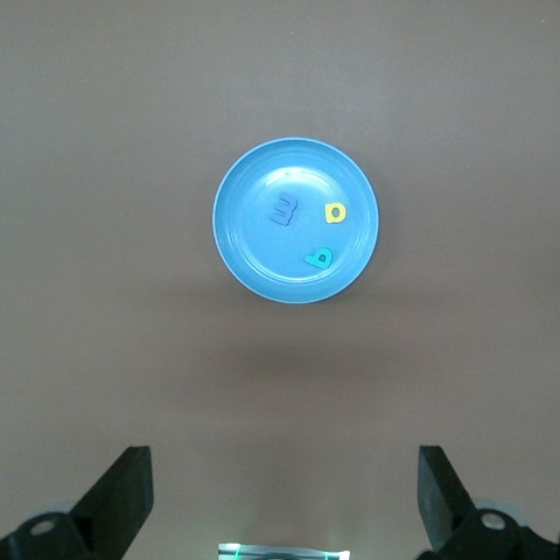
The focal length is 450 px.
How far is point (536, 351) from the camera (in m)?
0.595
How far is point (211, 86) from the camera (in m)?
0.529
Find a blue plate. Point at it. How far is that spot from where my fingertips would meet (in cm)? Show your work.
Where the fingertips would meet: pixel (286, 456), depth ~ 16.4 cm
Blue plate: pixel (294, 209), depth ~ 55.3 cm
Forward = object depth - fingertip depth = 55.3 - 16.4 = 38.9 cm
Right of the fingertips ~ -1.5 cm
Down from the fingertips ~ -15.5 cm
Distance = sqrt(forward**2 + right**2 + down**2) = sqrt(38.9**2 + (-1.5)**2 + (-15.5)**2) = 41.9 cm
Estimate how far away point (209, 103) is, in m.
0.533
